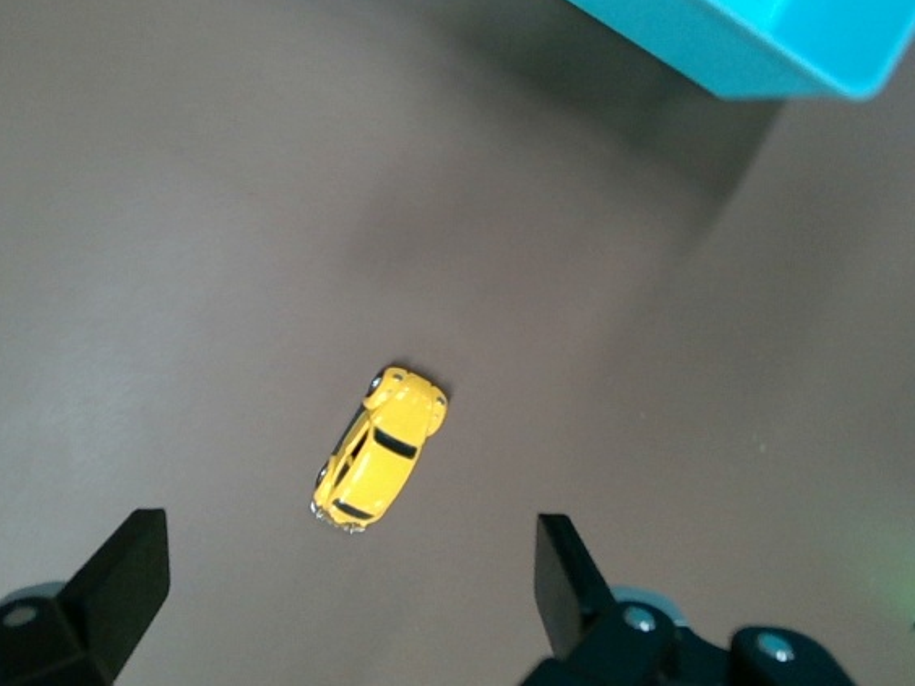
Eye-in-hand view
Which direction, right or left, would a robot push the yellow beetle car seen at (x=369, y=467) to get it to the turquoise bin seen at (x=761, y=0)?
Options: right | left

right

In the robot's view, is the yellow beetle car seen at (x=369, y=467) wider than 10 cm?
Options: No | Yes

No

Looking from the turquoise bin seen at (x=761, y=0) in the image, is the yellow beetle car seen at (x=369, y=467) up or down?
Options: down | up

down

